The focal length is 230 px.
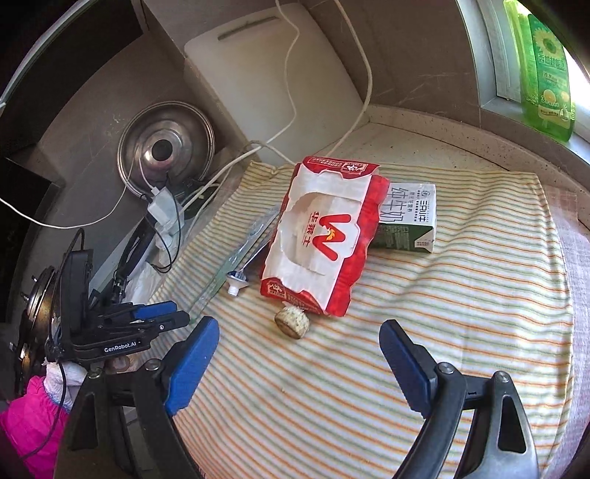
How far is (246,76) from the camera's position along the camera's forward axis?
0.344 meters

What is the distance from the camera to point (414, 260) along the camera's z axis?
0.708 feet

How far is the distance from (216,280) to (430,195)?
11.89 inches

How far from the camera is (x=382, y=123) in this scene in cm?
43.8

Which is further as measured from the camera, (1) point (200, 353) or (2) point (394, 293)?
(2) point (394, 293)

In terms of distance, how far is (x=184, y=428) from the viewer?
0.191 m

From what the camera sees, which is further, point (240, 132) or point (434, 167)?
point (240, 132)

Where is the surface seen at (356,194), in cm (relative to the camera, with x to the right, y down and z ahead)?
(5.5, -5.7, 20.3)

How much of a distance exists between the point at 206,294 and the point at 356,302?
0.705ft

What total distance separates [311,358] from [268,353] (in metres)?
0.050

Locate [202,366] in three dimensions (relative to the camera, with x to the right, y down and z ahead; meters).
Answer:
(-0.042, 0.050, 0.087)

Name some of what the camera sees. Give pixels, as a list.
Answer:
- white glove cuff (57, 379)

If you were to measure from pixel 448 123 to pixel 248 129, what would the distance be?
0.382 meters

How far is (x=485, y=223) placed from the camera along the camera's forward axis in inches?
7.32

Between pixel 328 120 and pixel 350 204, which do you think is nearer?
pixel 350 204

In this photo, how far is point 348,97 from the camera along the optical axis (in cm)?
43.1

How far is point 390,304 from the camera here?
0.199 m

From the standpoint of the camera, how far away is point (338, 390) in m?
0.162
